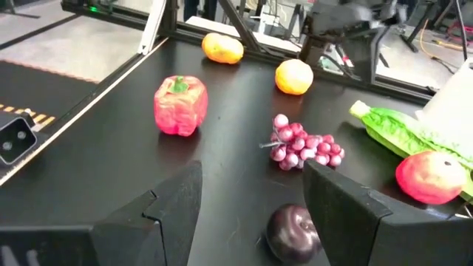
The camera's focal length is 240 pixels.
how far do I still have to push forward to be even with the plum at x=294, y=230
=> 8.6 cm
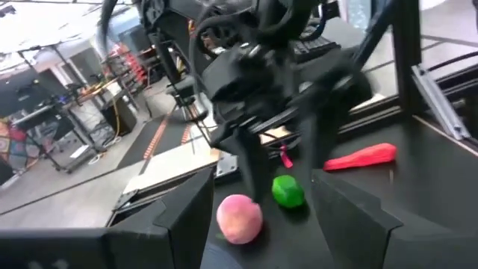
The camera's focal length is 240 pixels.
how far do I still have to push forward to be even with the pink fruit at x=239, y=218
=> 21.0 cm
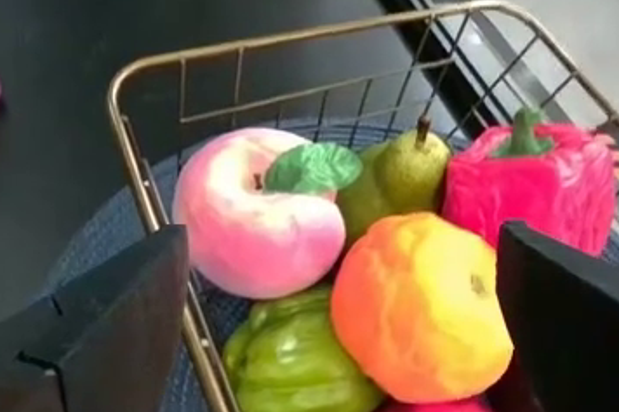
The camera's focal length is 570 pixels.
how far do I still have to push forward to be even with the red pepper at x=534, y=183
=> 11.4 cm
